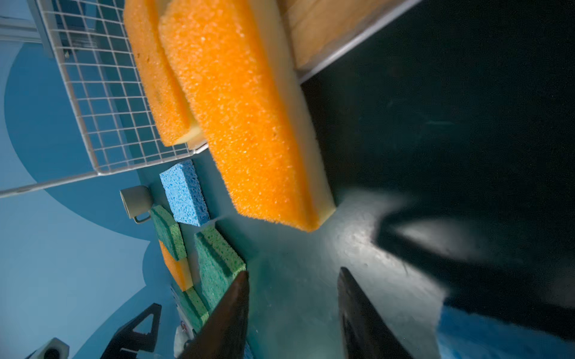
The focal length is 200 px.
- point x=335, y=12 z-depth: 7.2cm.
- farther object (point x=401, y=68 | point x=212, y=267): Point x=212, y=267.
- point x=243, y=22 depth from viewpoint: 7.4cm.
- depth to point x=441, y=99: 6.7cm.
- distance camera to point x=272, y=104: 8.1cm.
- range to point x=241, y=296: 8.1cm.
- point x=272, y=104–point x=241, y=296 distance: 7.3cm.
